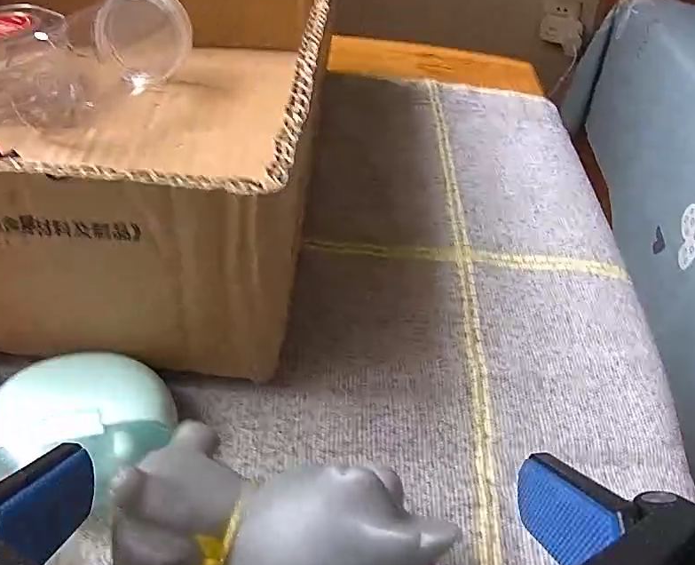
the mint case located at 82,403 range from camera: 17.3 centimeters
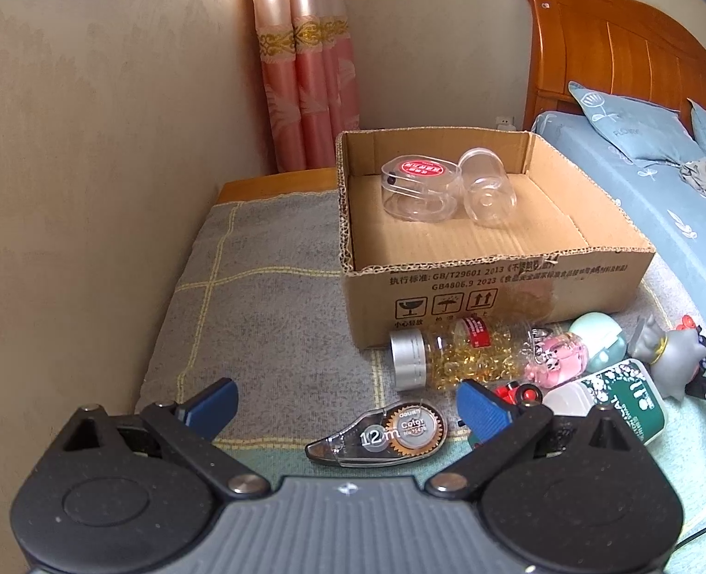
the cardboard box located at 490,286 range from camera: 20.7 centimeters
